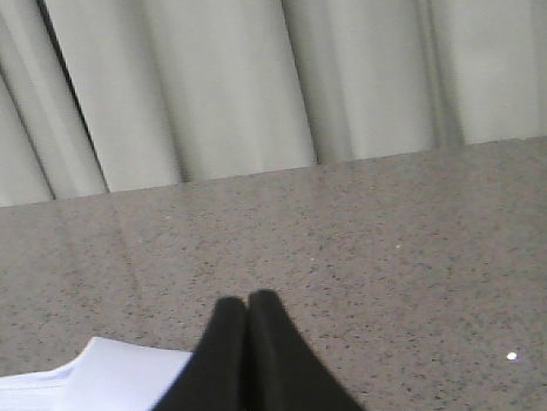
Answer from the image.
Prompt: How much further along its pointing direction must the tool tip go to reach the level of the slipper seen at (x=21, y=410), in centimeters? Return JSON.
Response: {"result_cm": 19.0}

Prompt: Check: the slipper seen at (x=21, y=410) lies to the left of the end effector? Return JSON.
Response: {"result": true}

